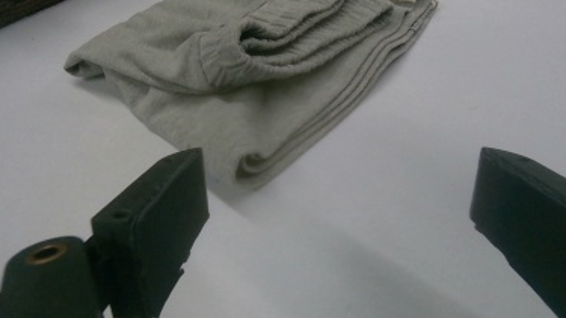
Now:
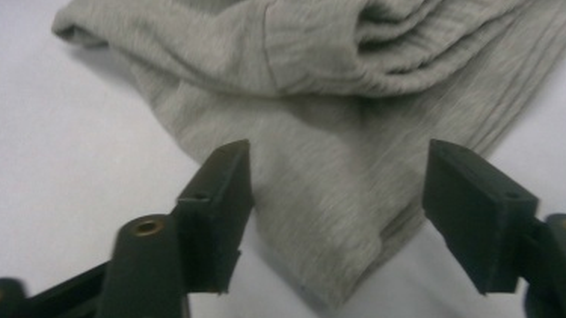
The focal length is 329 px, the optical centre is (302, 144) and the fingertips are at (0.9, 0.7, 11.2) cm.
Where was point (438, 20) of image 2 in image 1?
[306, 39]
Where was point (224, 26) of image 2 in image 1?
[178, 54]
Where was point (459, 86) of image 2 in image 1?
[327, 78]
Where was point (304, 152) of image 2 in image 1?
[225, 118]
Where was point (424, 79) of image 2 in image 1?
[293, 68]
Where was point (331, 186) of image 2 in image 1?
[239, 132]
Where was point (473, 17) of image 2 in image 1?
[326, 36]
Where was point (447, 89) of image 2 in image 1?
[319, 81]
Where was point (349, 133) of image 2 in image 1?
[254, 106]
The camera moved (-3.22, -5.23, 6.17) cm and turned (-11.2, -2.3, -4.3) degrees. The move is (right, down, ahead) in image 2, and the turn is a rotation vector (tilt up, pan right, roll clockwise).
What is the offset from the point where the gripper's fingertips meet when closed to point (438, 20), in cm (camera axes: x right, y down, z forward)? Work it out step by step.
Same point in image 1: (306, 39)
Lens distortion: small
With the camera's turn undone = (306, 39) rotated by (11.2, 2.3, 4.3) degrees = (331, -37)
Shift in x = 331 - 438 = -107 px
Pixels from centre = 331 - 302 = 29 px
Depth = (focal length · move right - pixels from centre · move ahead) / shift = (329 · (-3.22) - 29 · 6.17) / (-107) = (-1059.38 - 178.93) / (-107) = -1238.31 / (-107) = 11.6 cm
Right of the camera = (x - centre x) · depth / focal length = (438 - 302) · 11.6 / 329 = 4.8 cm
Down from the camera = (y - centre y) · depth / focal length = (20 - 144) · 11.6 / 329 = -4.4 cm
Offset = (right, down, depth) - fingertips = (4.8, -4.4, 11.6) - (0.9, 0.7, 11.2) = (3.9, -5.1, 0.4) cm
Between the fingers? no
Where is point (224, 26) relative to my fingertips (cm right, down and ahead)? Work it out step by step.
Same point in image 1: (178, 54)
Lens distortion: small
With the camera's turn undone = (178, 54) rotated by (11.2, 2.3, 4.3) degrees = (194, -28)
Shift in y = -28 - 26 = -54 px
Pixels from centre = -28 - 144 = -172 px
Depth = (focal length · move down - pixels from centre · move ahead) / shift = (329 · (-5.23) - (-172) · 6.17) / (-54) = (-1720.67 - (-1061.24)) / (-54) = -659.43 / (-54) = 12.2 cm
Right of the camera = (x - centre x) · depth / focal length = (224 - 302) · 12.2 / 329 = -2.9 cm
Down from the camera = (y - centre y) · depth / focal length = (26 - 144) · 12.2 / 329 = -4.4 cm
Offset = (right, down, depth) - fingertips = (-2.9, -4.4, 12.2) - (0.9, 0.7, 11.2) = (-3.8, -5.1, 1.0) cm
Between the fingers? no
